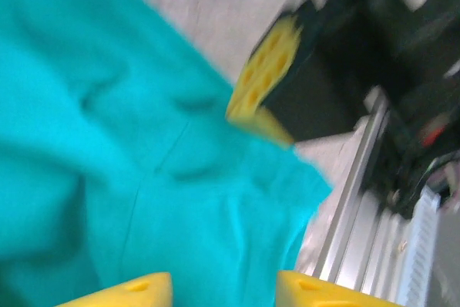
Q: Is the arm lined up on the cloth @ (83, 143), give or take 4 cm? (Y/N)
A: N.
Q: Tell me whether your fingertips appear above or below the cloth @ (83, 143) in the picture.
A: Below.
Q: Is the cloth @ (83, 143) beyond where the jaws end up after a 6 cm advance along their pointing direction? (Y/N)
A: Y.
